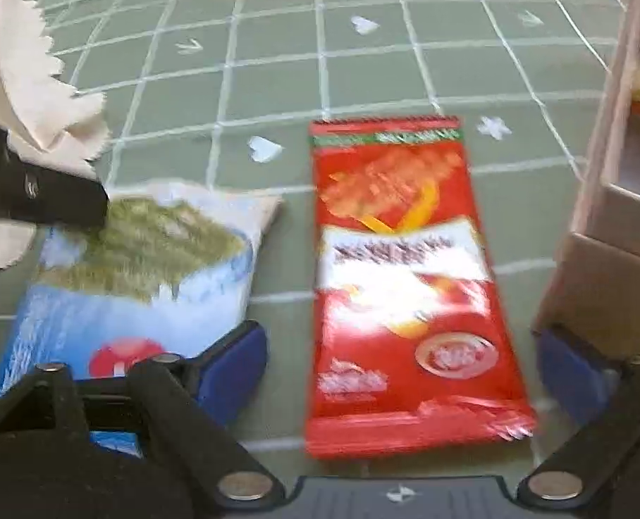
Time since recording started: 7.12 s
**Question:** Where along the depth axis is the red packet seen at (x=402, y=289), counting from the camera? Tell me briefly.
**Answer:** About 16.4cm.

**Question:** Guess how far the blue packet seen at (x=142, y=289) is from the lens. Tell me briefly.
**Answer:** 16.4cm.

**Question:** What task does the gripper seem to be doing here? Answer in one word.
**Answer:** Grasping

**Question:** Camera-to-pixel (x=220, y=41) range? Answer in a sentence.
**Answer:** The camera is 28.0cm from pixel (x=220, y=41).

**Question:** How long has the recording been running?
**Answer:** The recording has been running for 7.12 s.

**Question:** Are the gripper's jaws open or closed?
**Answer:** The gripper's jaws are open.

**Question:** If I'm looking through this camera, how far away is the table seen at (x=381, y=42)? Tell me briefly.
**Answer:** 26.4cm or so.

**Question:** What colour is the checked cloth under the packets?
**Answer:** Green with white lines

